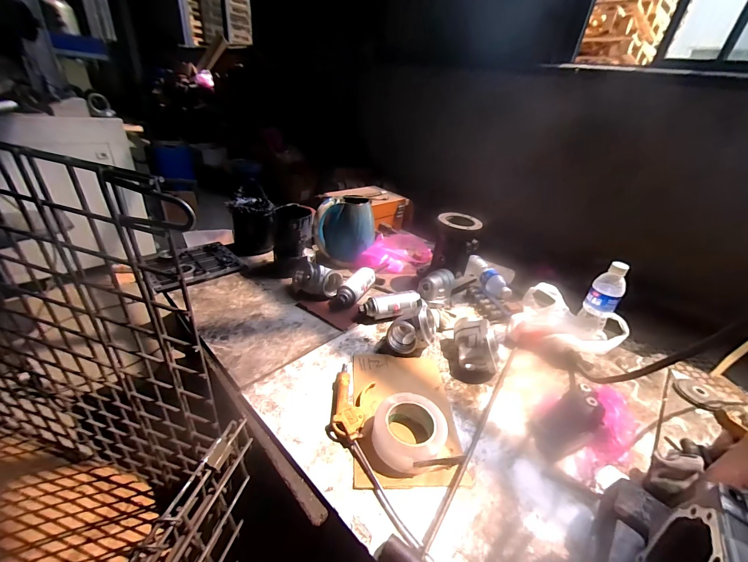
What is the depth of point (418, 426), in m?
0.52
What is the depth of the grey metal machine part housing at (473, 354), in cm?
72.7
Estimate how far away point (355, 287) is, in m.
0.89
